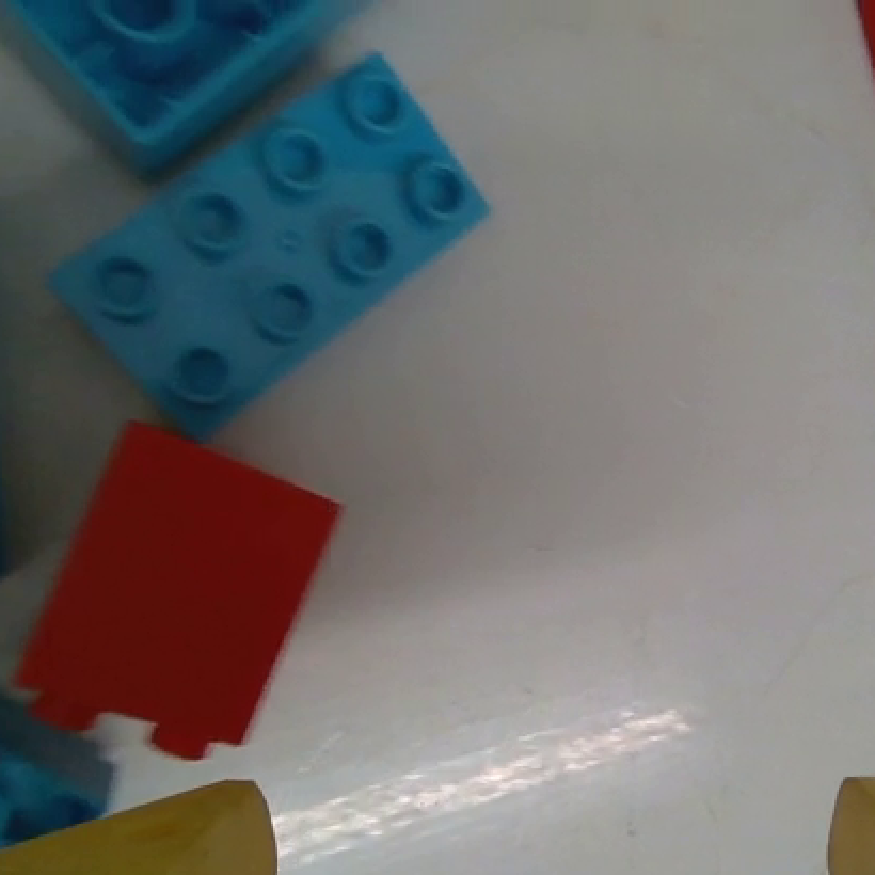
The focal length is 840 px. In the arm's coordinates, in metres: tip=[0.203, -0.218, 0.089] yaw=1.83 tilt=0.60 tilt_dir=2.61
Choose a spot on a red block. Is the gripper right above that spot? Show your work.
Red block: at (180, 587)
Spot straight below the gripper: (379, 683)
Offset right in the image ~ -0.036 m
Offset up in the image ~ 0.024 m
Image right, in the arm's axes = (cos(yaw), sin(yaw)) = (cos(1.83), sin(1.83)) = (-0.256, 0.967)
Image up, in the arm's axes = (-sin(yaw), cos(yaw)) = (-0.967, -0.256)
Move = offset right * image right + offset up * image up = -0.036 * (-0.256, 0.967) + 0.024 * (-0.967, -0.256) = (-0.014, -0.041) m
New position = tip + move = (0.203, -0.218) + (-0.014, -0.041) = (0.189, -0.259) m
Length of the move = sqrt((-0.014)**2 + (-0.041)**2) = 0.043 m
Lined up (within 0.02 m)? 0.043 >= 0.02, so no
